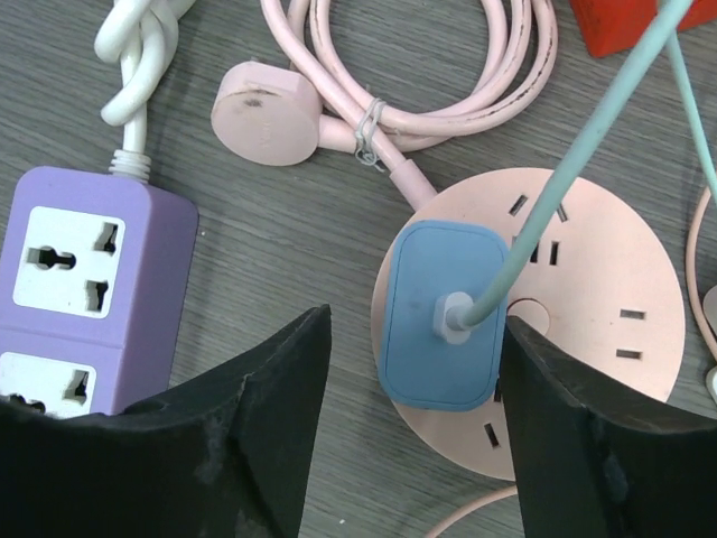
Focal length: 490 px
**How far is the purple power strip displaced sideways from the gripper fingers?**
left 4.3 in

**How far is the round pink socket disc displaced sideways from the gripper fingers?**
right 2.3 in

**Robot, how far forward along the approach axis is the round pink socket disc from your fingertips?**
0.4 in

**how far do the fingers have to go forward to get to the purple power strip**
0.5 in

